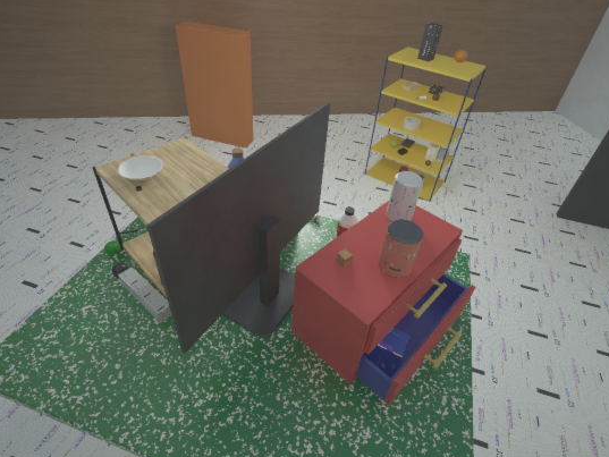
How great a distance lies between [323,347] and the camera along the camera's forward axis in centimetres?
89.3

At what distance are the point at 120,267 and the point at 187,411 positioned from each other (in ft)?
1.48

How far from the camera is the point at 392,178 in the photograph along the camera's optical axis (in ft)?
9.17

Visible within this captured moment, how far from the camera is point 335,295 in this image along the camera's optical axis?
0.77 m

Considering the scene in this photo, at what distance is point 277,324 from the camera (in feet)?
3.21

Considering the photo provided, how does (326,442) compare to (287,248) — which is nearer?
(326,442)

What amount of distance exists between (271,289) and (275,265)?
0.08 m

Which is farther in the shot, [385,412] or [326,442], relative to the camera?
[385,412]

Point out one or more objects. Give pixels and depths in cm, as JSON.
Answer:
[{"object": "can", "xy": [404, 196], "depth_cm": 89.3}, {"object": "box", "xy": [145, 294], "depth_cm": 99.2}, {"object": "monitor", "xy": [242, 235], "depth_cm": 79.9}]

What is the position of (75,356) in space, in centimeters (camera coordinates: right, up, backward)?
(-53.6, -30.0, -89.4)

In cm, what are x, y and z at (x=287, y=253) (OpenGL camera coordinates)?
(-5.3, -7.9, -118.4)

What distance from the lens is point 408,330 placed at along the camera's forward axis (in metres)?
0.98

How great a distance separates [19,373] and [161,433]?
1.202ft

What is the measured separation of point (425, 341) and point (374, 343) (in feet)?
0.46

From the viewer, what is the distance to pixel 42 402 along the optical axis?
0.81m

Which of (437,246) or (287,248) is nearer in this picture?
(437,246)

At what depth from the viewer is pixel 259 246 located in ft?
2.90

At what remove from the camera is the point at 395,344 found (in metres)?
0.86
